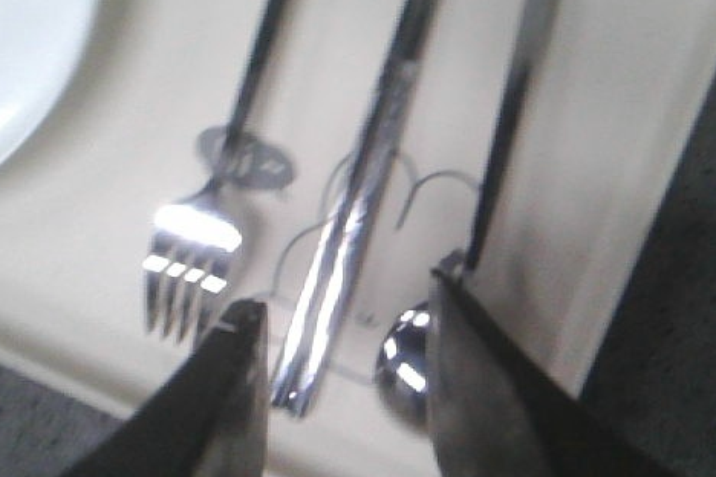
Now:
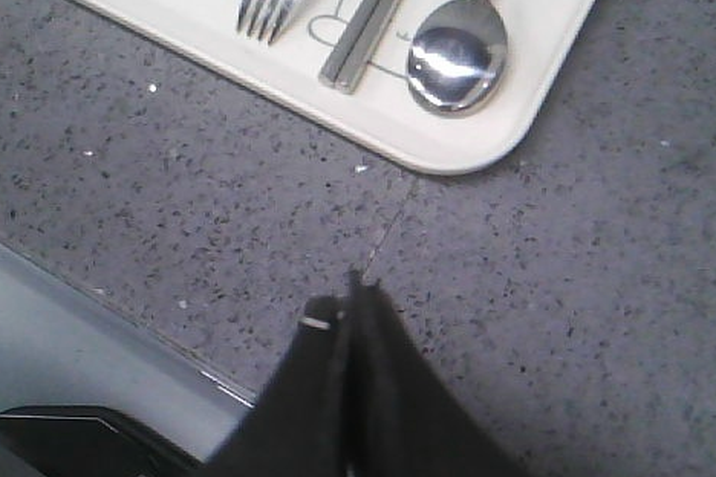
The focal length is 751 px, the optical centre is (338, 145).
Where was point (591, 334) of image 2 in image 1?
out of view
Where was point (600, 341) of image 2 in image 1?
out of view
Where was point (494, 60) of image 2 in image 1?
hidden
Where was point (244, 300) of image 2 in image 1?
out of view
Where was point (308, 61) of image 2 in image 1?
hidden
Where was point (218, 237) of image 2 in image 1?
out of view
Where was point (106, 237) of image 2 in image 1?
out of view
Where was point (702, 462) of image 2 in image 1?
out of view
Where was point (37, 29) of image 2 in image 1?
out of view
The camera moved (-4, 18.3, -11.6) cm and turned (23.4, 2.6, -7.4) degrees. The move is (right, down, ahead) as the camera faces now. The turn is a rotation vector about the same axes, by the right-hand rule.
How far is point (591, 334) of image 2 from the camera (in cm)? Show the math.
In image 1: out of view, so can't triangulate
Depth: about 25.2 cm
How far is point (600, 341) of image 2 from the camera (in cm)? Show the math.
In image 1: out of view, so can't triangulate
Depth: about 25.1 cm
